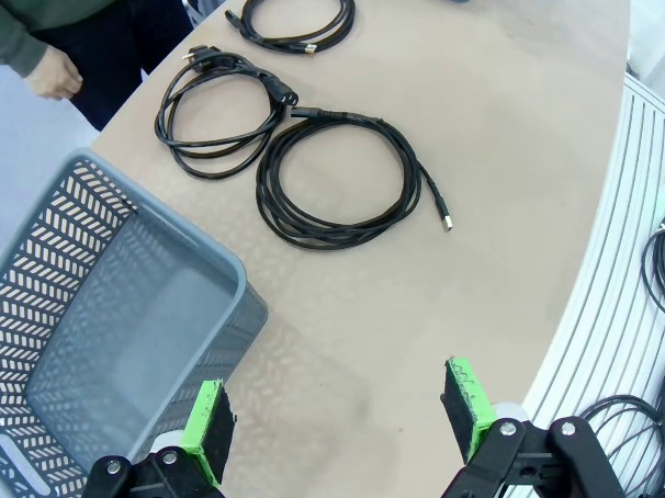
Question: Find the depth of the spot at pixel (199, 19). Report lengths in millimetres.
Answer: 1553 millimetres

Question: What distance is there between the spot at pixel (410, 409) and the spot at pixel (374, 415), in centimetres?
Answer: 3.4 centimetres

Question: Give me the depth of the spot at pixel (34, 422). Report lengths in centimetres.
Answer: 33.1 centimetres

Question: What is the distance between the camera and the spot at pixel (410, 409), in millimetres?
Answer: 345 millimetres

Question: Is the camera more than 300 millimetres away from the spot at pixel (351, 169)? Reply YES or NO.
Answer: YES

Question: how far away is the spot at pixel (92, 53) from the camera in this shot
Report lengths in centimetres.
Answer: 60.6 centimetres

